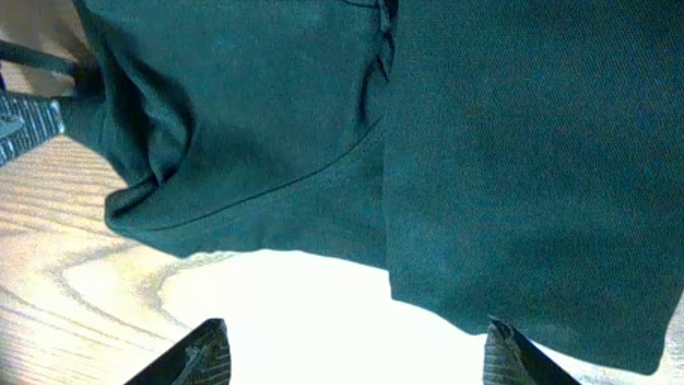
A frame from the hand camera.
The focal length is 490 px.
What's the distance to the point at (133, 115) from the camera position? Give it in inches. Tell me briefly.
The camera is 10.7 in from the point at (133, 115).
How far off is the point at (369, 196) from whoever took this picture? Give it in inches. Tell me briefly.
About 8.9 in from the camera.
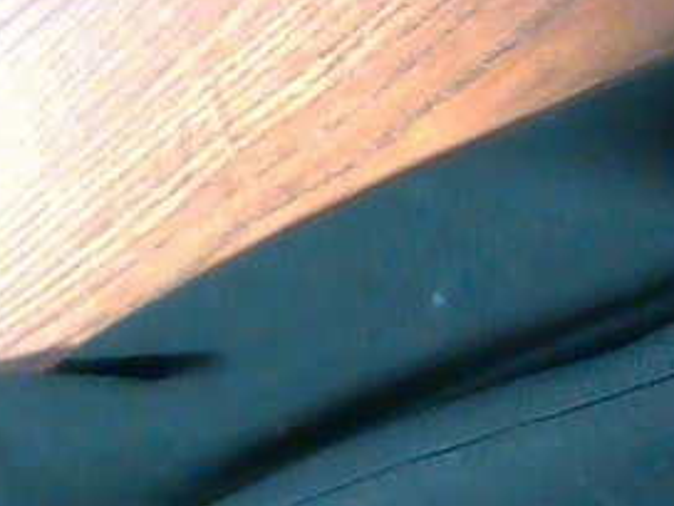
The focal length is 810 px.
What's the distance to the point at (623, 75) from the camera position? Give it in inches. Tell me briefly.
The camera is 8.5 in from the point at (623, 75).
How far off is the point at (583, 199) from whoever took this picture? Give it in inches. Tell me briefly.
About 8.6 in from the camera.
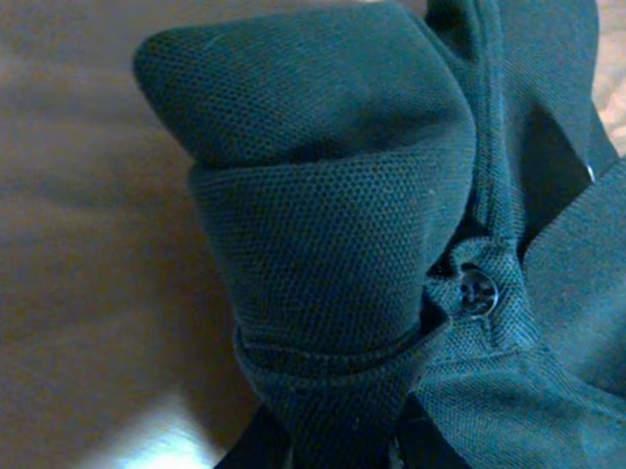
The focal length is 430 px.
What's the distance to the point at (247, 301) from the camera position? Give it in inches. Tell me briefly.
The camera is 2.8 in from the point at (247, 301).
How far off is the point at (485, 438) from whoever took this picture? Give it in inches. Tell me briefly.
About 4.5 in from the camera.
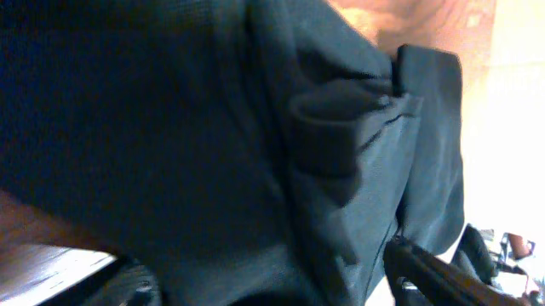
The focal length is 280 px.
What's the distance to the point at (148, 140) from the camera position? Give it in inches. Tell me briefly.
The camera is 3.7 in from the point at (148, 140).
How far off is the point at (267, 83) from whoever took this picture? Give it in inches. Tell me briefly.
About 5.1 in from the camera.
